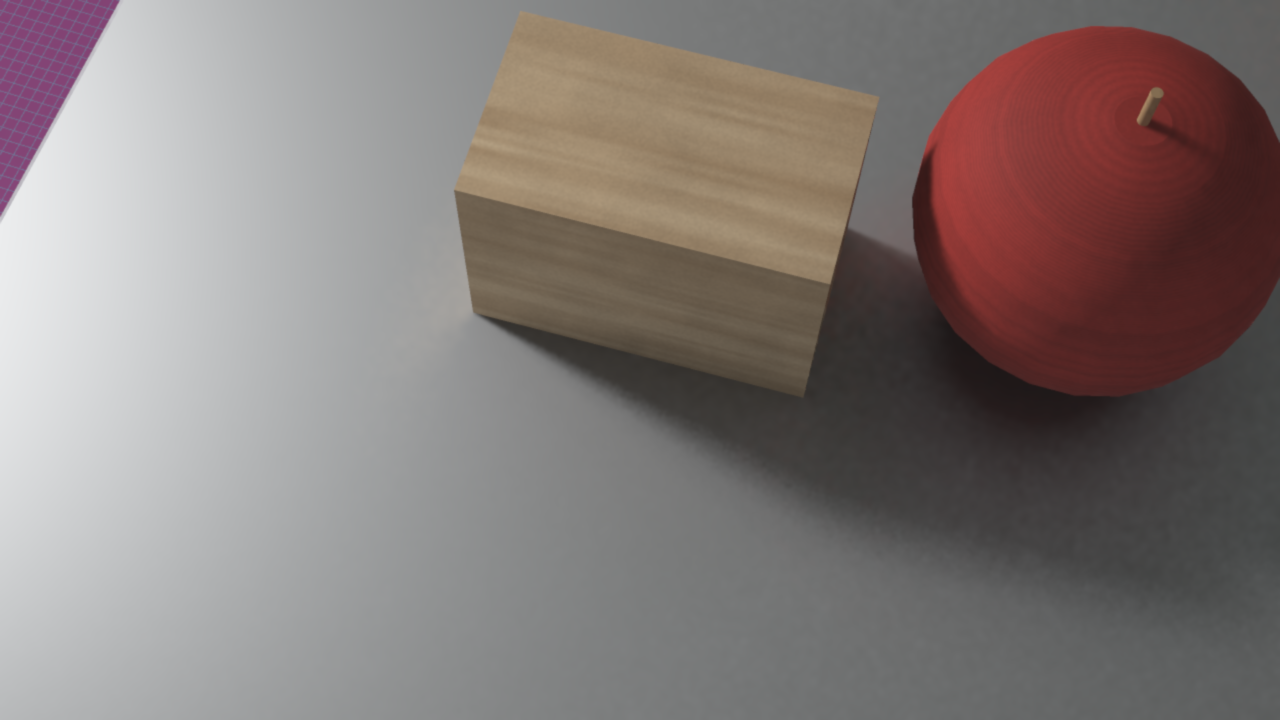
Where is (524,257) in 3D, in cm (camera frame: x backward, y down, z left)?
(-39.5, -2.2, 2.5)

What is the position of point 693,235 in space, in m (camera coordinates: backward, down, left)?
(-0.373, -0.026, -0.011)

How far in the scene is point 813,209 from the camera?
376 mm

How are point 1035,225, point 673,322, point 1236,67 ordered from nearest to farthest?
point 1035,225 → point 673,322 → point 1236,67

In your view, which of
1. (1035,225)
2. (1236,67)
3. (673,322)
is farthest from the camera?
(1236,67)

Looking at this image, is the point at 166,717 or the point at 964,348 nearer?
the point at 166,717

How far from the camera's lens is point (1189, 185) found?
36.2 cm

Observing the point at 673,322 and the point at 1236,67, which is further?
the point at 1236,67

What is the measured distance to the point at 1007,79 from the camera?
381 mm

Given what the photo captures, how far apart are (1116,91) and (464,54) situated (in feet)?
0.554

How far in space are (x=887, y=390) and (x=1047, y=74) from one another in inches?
3.34

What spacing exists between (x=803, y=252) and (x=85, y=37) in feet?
3.623

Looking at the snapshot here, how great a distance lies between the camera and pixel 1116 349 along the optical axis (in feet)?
1.224

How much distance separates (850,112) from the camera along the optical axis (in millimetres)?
386

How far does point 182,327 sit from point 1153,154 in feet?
0.727

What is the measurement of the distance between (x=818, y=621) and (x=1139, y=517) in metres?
0.077

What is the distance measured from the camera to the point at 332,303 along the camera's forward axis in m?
0.429

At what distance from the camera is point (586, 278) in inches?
15.59

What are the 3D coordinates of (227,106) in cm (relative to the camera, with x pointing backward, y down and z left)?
(-45.1, -6.3, 10.3)

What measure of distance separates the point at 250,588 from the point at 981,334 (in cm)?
16.9

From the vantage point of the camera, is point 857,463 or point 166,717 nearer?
point 166,717

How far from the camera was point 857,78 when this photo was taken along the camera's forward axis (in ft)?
1.501

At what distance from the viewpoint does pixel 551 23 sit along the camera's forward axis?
394mm
